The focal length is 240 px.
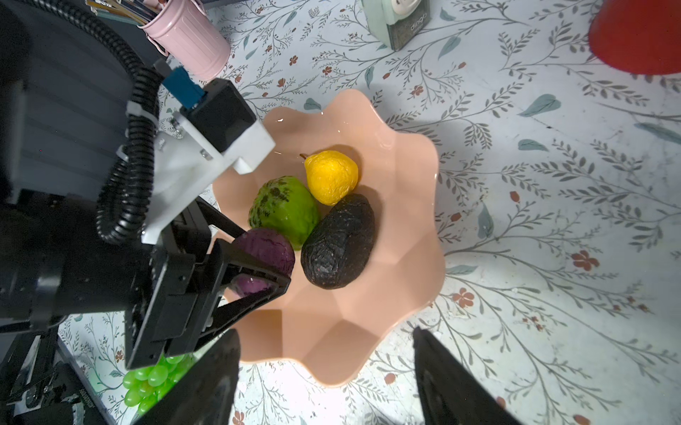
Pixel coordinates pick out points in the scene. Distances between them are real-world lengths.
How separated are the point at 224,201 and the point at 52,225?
0.562ft

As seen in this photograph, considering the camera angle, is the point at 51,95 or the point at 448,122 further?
the point at 51,95

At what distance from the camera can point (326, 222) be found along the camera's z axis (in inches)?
8.62

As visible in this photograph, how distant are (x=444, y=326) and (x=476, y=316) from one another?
2.7 centimetres

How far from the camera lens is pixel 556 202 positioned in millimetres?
199

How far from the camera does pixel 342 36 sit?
1.157 ft

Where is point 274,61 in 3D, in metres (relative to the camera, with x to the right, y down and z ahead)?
(-0.090, -0.229, 0.401)

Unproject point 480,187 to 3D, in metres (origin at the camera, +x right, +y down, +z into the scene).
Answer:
(0.144, -0.018, 0.226)

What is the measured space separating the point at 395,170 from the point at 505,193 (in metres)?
0.100

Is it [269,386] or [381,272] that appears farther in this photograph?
[269,386]

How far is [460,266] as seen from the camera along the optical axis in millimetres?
215

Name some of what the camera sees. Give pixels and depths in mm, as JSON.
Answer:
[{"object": "fruit bowl", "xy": [401, 235], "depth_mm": 215}]

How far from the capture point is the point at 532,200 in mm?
206

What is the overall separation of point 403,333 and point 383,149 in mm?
163

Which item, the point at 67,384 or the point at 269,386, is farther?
the point at 67,384

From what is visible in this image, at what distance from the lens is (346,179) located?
0.231m

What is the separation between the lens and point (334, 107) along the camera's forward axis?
0.817 ft

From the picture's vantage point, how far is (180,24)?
15.07 inches
